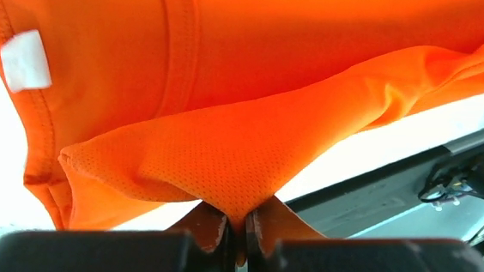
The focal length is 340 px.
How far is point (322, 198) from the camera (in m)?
0.366
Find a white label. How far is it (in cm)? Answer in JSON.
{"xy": [25, 62], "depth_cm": 13.8}
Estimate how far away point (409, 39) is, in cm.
24.7
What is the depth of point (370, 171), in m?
0.376
